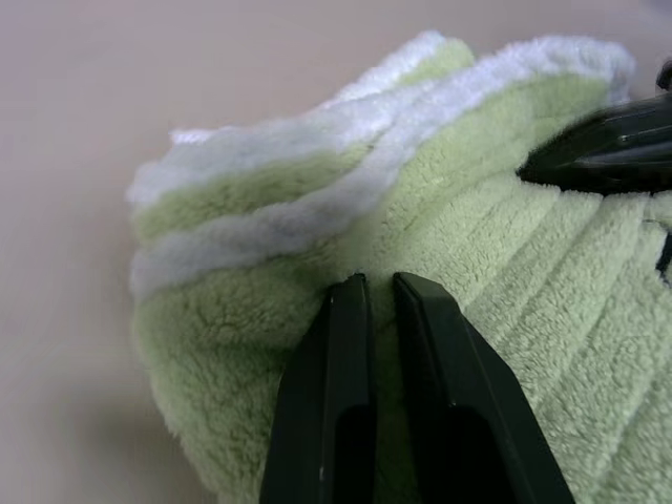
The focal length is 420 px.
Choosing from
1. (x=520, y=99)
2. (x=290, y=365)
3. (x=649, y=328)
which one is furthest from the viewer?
(x=520, y=99)

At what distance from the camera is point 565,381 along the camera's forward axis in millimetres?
83

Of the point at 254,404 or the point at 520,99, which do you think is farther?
the point at 520,99

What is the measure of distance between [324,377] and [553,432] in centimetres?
4.6

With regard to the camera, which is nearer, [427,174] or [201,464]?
[201,464]

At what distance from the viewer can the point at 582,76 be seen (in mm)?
134

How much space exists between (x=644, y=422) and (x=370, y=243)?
6.3 centimetres

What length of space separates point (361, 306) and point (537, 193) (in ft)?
0.25

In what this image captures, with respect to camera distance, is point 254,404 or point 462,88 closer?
point 254,404

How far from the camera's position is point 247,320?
0.08 metres

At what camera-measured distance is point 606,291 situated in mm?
99

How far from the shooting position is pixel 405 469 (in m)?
0.07

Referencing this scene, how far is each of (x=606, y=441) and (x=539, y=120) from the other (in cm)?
9.8

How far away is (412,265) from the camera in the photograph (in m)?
0.10

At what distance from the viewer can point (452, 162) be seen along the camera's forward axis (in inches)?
4.28

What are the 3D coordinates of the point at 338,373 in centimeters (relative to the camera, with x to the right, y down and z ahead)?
(0.0, 1.8, 6.3)

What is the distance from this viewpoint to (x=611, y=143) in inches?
4.80

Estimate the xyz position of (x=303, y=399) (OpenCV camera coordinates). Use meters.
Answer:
(-0.005, 0.022, 0.062)

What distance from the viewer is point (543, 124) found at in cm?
13.3

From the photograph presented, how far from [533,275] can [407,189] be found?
38 millimetres

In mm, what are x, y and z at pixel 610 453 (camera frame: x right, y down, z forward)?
(50, 36, 74)

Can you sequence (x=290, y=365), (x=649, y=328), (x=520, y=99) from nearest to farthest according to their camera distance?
(x=290, y=365)
(x=649, y=328)
(x=520, y=99)
